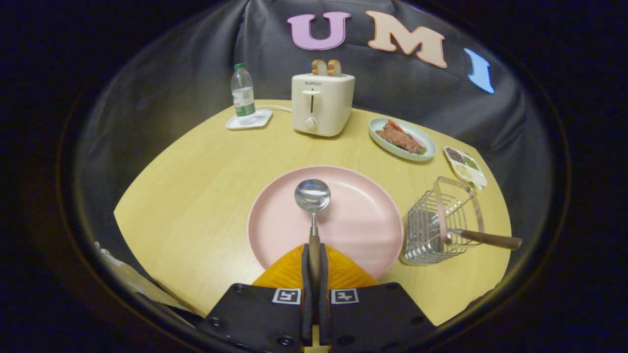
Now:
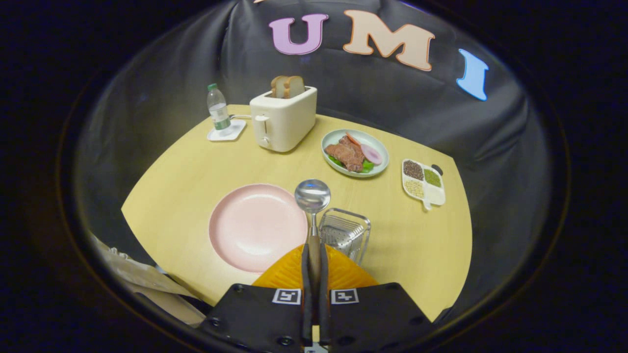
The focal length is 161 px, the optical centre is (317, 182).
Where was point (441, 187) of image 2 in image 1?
[480, 171]
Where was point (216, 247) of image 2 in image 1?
[261, 260]
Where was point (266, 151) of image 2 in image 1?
[306, 136]
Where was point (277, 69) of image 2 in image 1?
[296, 64]
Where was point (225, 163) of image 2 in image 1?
[255, 150]
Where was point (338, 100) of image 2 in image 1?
[364, 93]
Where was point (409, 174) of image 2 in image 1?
[454, 159]
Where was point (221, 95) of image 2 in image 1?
[248, 76]
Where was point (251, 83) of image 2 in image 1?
[268, 78]
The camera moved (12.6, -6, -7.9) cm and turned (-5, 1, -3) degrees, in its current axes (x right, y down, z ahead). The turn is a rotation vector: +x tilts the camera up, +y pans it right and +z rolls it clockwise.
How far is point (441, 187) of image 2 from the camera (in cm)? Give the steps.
Match in image 1: (480, 171)
Lens distortion: too large to triangulate
Depth by eye ≈ 38.7 cm
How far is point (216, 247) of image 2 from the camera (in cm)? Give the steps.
Match in image 1: (261, 260)
Lens distortion: too large to triangulate
Depth by eye ≈ 24.9 cm
